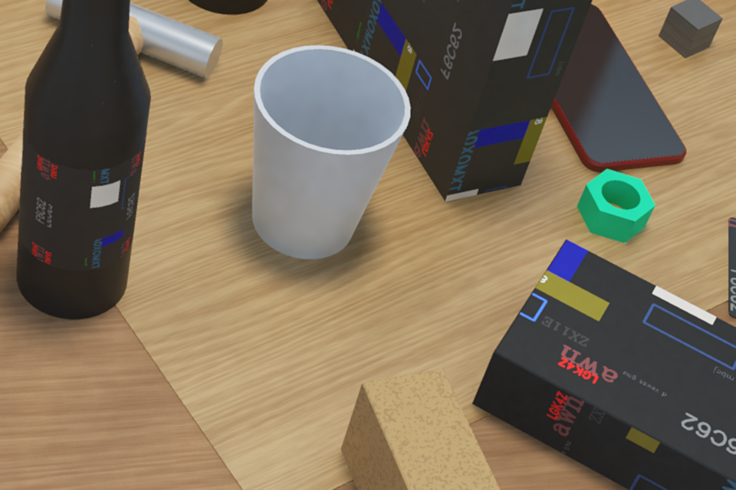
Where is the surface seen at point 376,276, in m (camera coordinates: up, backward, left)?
(-0.018, -0.889, -0.005)

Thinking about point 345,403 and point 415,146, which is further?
point 415,146

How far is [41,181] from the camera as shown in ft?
2.477

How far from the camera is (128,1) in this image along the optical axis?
2.294 feet

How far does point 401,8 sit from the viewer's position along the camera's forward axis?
3.085 feet

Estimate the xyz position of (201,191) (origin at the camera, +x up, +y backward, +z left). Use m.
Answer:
(0.032, -0.907, 0.098)

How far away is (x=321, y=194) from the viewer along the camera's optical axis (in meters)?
0.836

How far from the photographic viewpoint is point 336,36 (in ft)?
3.366

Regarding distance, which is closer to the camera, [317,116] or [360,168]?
[360,168]

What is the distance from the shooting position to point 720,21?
108.1 centimetres

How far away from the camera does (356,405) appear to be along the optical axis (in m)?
0.771

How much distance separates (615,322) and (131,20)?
0.356 metres

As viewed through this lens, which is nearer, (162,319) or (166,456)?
(166,456)

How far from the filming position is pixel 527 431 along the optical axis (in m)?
0.831

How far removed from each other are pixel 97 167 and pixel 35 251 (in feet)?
0.253

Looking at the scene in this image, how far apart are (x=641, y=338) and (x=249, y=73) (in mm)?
314

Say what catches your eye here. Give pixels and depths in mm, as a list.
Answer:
- cup [326, 113]: 890 mm
- nut [619, 195]: 963 mm

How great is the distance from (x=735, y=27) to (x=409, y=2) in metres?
0.309
